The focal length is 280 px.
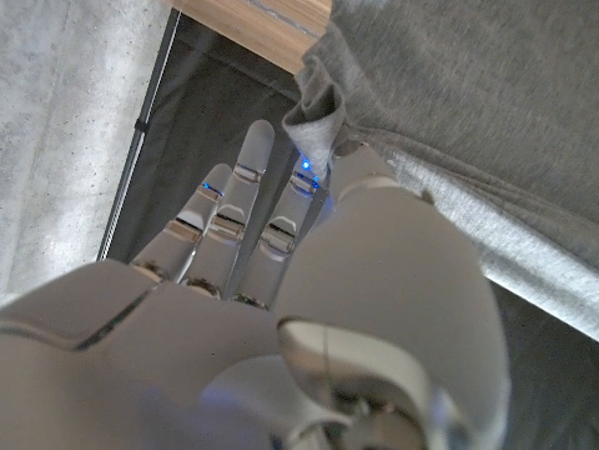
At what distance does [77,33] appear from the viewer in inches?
20.51

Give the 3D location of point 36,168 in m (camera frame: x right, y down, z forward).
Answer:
(-0.569, -0.114, 0.540)

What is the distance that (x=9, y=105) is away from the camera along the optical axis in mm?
446

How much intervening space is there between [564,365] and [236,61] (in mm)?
1105

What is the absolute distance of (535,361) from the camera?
0.798 meters

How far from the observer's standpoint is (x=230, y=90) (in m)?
0.671

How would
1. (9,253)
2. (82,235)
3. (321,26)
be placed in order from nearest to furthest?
(321,26), (9,253), (82,235)

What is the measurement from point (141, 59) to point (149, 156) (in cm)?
22.2

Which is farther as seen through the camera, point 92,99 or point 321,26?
point 92,99

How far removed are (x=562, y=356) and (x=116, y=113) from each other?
1.311 m

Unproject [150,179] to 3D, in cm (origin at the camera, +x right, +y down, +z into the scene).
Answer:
(-40.3, -11.3, 70.3)

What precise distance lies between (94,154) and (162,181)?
0.190 metres

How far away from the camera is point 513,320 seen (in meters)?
0.779

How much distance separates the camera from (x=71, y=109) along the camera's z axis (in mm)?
567

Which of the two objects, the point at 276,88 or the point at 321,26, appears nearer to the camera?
the point at 321,26

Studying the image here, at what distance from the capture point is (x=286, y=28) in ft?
1.489

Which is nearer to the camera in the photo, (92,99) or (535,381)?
(92,99)

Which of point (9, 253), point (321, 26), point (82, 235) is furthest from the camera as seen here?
point (82, 235)

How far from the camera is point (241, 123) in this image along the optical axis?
2.238ft

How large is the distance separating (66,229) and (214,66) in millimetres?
559

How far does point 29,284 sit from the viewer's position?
0.629m

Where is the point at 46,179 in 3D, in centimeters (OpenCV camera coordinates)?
(-57.7, -9.6, 57.0)

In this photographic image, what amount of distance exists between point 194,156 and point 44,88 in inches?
12.31
